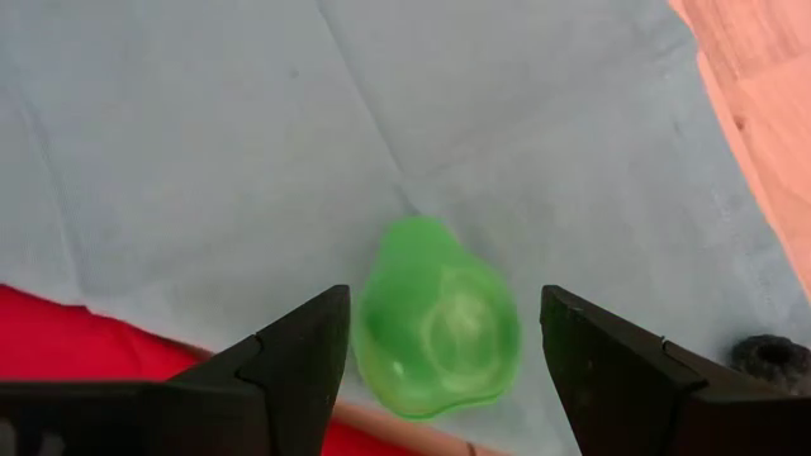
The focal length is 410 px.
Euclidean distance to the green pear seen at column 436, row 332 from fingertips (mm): 13
